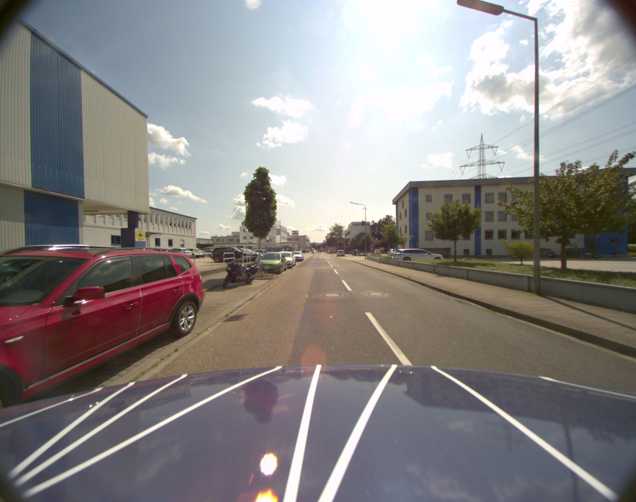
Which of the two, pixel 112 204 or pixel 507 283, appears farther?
pixel 112 204

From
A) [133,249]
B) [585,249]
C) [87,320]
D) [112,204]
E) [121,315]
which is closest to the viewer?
[87,320]

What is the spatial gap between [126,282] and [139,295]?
254 mm

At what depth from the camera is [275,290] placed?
32.4 ft

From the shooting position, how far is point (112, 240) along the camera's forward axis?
2700 cm

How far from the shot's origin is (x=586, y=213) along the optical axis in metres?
8.20

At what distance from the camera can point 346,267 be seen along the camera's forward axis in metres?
16.2

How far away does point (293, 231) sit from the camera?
206ft

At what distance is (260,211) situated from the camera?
12.9 m

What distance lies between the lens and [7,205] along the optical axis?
8633mm

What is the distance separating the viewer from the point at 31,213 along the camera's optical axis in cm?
932

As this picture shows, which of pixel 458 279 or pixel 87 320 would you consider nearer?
pixel 87 320

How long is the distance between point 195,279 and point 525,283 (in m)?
9.79

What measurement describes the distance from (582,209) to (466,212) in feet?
18.3

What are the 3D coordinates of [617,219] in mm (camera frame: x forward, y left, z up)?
(8503, -11356, 1278)

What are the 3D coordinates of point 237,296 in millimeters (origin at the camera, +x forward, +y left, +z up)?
(8423, 3080, -1631)

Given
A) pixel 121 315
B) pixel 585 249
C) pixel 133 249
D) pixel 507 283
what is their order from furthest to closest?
pixel 585 249, pixel 133 249, pixel 507 283, pixel 121 315

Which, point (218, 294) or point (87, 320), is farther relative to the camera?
point (218, 294)

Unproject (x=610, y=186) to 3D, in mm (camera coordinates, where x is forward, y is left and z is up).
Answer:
(7956, -10365, 2394)

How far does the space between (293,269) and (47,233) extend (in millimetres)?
13957

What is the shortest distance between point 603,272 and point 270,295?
10.1 meters

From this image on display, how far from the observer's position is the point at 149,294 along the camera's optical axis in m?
3.45

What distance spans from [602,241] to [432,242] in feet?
76.5
